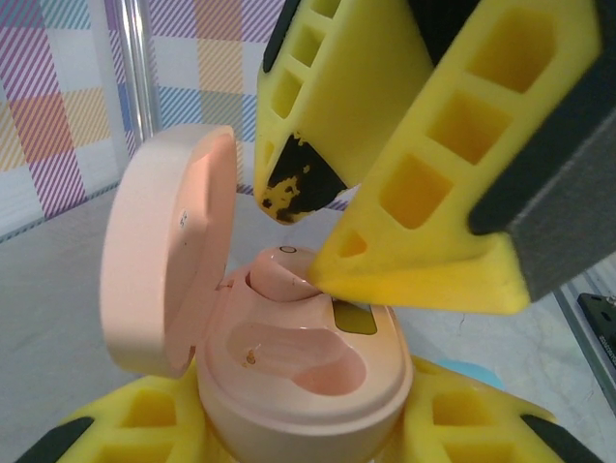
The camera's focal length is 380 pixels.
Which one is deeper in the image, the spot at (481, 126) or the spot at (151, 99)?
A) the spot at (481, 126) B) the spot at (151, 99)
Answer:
B)
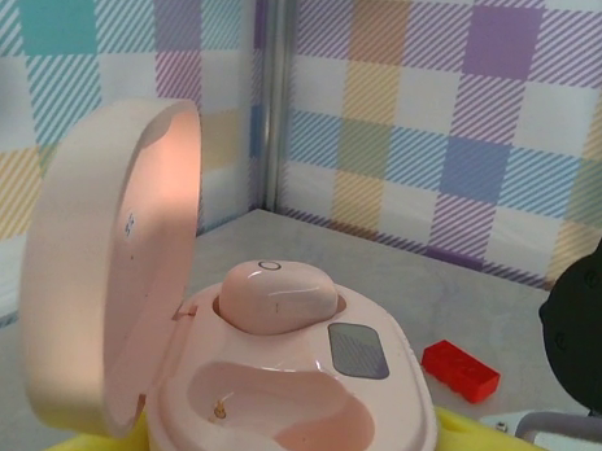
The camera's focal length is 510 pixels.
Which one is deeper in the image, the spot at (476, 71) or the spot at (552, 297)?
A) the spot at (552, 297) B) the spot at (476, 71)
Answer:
B)
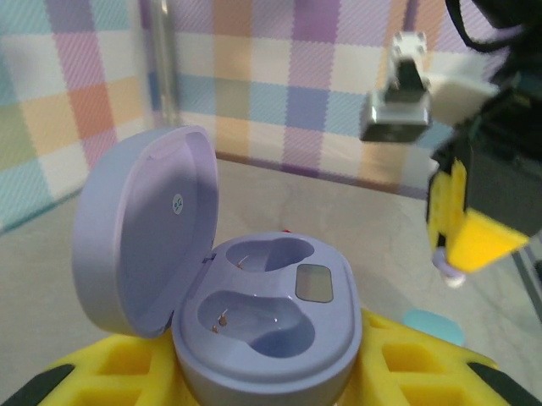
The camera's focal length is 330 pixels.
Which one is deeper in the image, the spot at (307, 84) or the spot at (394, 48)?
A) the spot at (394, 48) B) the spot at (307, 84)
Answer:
B)
